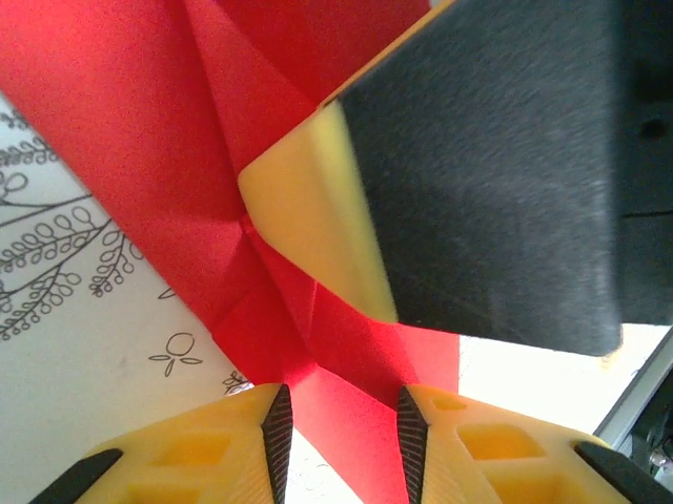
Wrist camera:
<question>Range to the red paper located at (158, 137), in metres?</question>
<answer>It's 0.078 metres away.</answer>
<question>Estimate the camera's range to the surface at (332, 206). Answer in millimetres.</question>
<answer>Maybe 60 millimetres.</answer>
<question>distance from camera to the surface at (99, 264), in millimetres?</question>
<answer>That's 78 millimetres.</answer>
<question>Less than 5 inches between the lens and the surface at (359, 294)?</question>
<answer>yes</answer>
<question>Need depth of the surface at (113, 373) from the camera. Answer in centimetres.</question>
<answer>8.3 centimetres from the camera.</answer>
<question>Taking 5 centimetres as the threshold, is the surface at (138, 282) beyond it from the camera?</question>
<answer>yes</answer>
